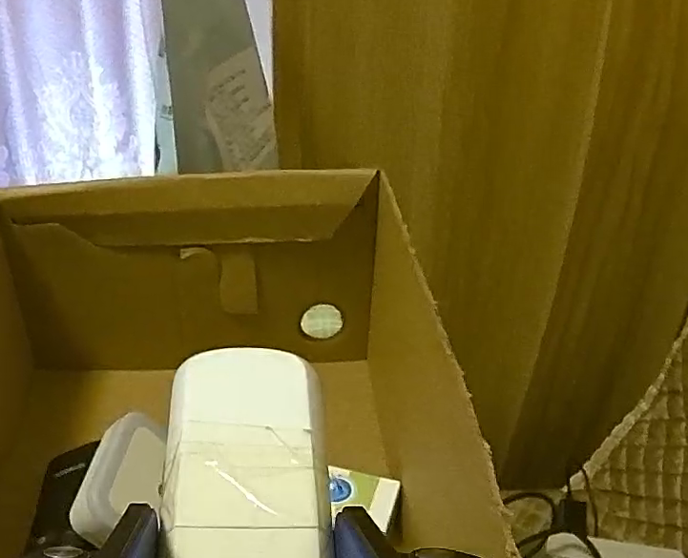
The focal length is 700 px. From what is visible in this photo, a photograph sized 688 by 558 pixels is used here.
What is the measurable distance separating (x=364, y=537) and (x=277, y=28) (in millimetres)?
497

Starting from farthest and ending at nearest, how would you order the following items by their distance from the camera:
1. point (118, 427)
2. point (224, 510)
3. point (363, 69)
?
point (363, 69) > point (118, 427) > point (224, 510)

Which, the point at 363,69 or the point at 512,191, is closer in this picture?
the point at 363,69

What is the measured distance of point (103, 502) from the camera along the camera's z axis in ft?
0.884

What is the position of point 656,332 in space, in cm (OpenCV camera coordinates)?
(38.0, 5.6, 80.9)

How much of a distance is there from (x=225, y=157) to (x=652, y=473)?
56.6cm

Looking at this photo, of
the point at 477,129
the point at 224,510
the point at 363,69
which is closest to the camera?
the point at 224,510

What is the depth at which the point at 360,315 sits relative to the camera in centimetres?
41.3

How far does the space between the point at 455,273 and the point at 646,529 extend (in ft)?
1.140

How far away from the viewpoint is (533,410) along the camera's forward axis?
2.759ft

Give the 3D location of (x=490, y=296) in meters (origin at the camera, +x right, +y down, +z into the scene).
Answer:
(0.152, 0.016, 0.731)

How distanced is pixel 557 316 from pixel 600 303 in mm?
54

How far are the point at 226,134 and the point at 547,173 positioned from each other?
367 millimetres

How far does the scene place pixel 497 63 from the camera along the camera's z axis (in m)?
0.592

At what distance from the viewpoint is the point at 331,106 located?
59.0cm

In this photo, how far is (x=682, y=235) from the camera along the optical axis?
28.82 inches

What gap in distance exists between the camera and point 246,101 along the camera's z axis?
430mm

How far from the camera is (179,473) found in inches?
5.58

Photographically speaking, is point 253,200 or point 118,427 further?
point 253,200

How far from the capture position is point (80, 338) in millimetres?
396

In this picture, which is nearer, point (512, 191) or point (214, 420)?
point (214, 420)

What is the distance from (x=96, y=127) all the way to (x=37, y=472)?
3.805ft

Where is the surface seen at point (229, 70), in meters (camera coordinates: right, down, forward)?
(-0.064, -0.123, 0.401)
